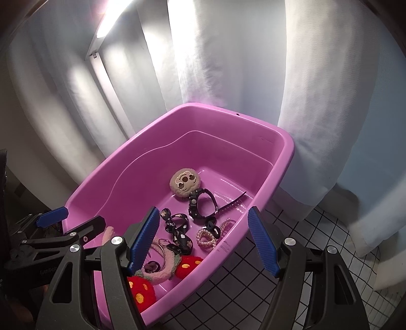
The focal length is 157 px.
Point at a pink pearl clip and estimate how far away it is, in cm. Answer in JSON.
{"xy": [207, 237], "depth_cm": 29.2}
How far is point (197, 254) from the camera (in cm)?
29.5
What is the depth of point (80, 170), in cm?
37.3
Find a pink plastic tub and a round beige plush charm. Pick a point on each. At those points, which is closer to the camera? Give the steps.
Pink plastic tub: at (142, 157), depth ~ 29.7 cm
Round beige plush charm: at (185, 184), depth ~ 36.1 cm
Comparison: 29.7 < 36.1
Answer: pink plastic tub
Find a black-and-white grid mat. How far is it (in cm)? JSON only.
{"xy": [252, 264], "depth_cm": 26.2}
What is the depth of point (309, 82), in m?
0.120
